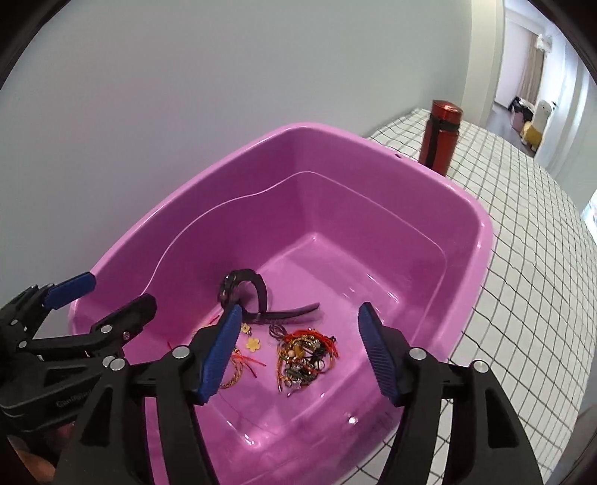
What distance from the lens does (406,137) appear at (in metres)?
0.532

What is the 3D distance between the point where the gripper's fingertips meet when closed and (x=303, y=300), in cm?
18.8

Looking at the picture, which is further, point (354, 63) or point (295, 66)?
point (354, 63)

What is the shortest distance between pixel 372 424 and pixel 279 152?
26.4 cm

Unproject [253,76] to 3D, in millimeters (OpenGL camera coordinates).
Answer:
(-67, 257, -253)

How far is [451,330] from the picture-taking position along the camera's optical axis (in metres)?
0.102

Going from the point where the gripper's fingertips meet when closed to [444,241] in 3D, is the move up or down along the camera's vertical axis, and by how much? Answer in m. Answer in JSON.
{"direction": "up", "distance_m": 0.049}

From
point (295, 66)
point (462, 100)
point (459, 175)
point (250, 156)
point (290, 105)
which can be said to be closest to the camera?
point (250, 156)

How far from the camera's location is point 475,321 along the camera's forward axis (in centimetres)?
26.3

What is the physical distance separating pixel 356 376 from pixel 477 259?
0.639ft

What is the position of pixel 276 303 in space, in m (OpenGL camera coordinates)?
(-0.033, -0.069, -0.317)

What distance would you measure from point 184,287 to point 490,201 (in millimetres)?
616

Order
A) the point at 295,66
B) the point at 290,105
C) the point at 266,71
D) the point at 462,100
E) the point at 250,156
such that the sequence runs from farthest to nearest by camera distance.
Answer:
the point at 462,100 > the point at 290,105 > the point at 295,66 > the point at 266,71 > the point at 250,156

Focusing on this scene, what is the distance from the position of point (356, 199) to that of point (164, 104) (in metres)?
0.266

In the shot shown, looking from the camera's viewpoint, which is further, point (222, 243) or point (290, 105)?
point (290, 105)

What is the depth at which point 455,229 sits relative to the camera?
0.172 m

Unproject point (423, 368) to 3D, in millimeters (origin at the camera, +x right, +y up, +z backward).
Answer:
(42, -39, -63)

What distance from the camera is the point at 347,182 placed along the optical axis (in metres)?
0.254

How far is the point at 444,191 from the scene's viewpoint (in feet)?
0.544

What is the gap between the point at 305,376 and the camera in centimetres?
25.3

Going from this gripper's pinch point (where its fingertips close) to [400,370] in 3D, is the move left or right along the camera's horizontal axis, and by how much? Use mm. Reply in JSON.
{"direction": "right", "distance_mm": 34}

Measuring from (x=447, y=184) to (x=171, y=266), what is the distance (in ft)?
0.946

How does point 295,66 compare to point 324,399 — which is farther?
point 295,66

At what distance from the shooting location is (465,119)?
1.309m

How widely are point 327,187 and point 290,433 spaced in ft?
1.023

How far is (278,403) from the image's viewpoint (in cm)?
24.3

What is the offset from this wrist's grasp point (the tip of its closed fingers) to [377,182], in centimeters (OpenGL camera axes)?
(8.0, 11.2, -9.3)
